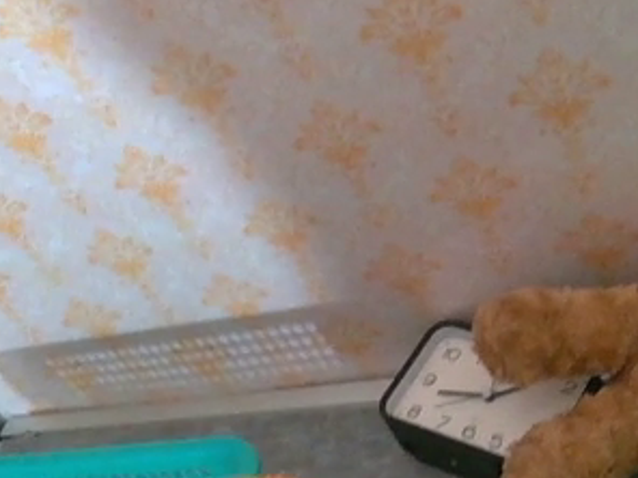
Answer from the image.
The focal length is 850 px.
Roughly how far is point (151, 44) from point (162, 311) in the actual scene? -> Around 25.4 cm, point to point.
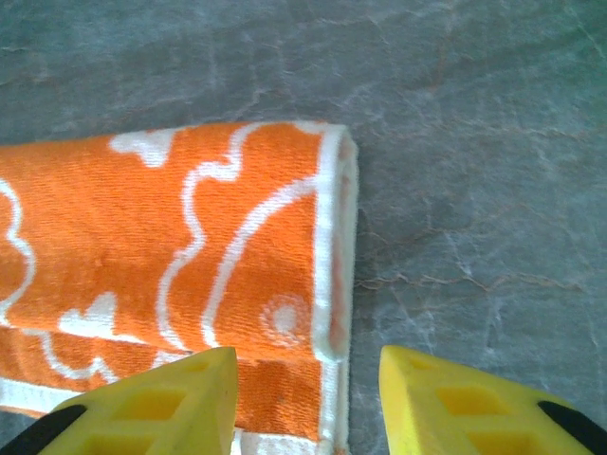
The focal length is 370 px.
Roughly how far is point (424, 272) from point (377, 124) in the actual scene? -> Around 6.3 cm, point to point.
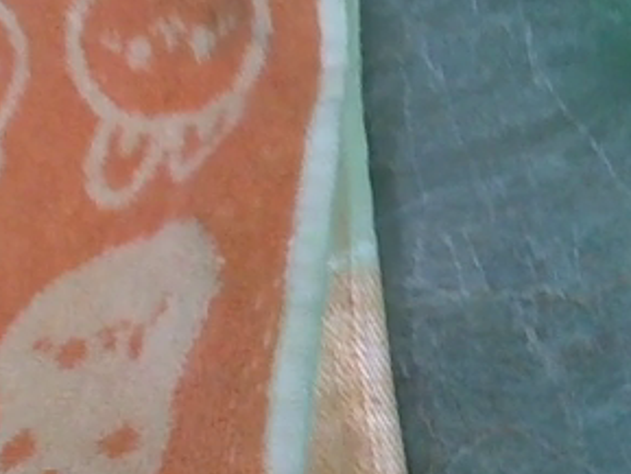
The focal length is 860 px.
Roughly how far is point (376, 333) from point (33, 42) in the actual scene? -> Around 10.3 cm, point to point.
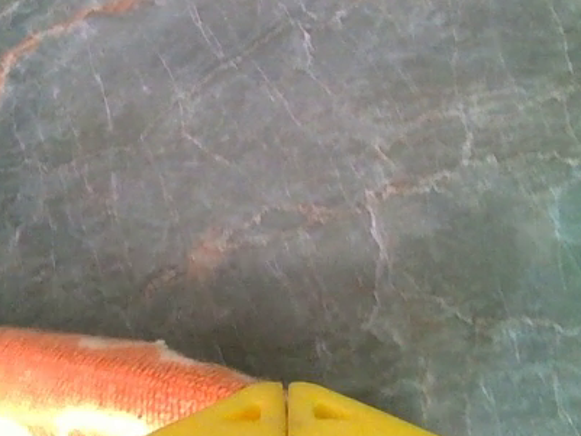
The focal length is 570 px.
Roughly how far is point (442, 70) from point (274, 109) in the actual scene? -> Around 5.6 cm, point to point.
